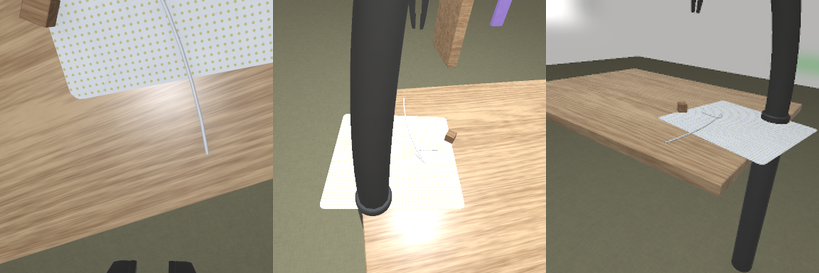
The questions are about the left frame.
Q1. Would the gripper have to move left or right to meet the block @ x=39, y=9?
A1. Left.

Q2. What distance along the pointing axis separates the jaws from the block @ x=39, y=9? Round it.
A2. 27 centimeters.

